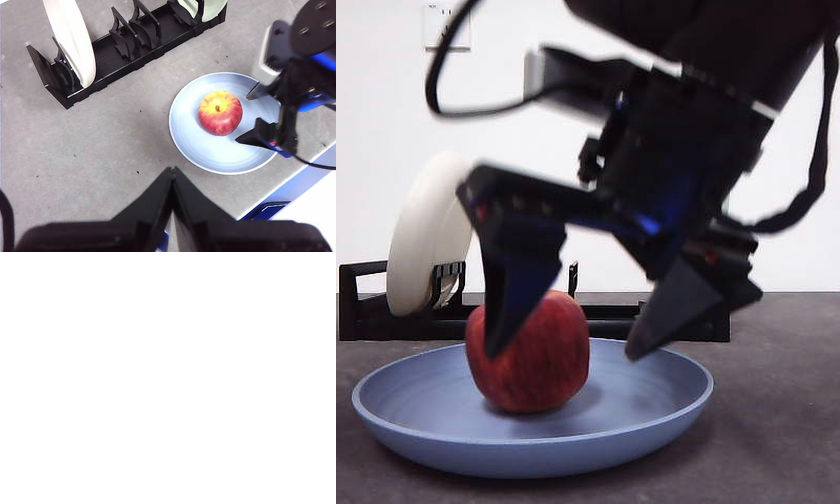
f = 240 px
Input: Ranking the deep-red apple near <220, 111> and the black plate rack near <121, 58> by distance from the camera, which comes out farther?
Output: The black plate rack.
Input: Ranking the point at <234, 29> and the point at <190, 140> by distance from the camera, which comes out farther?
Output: The point at <234, 29>.
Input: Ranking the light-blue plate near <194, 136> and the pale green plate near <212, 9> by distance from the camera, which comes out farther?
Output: The pale green plate.
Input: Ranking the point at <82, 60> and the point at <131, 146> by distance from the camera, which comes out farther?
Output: The point at <131, 146>.
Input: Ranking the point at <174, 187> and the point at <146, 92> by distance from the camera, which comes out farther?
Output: The point at <146, 92>.
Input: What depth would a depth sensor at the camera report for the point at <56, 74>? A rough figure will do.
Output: 50cm.
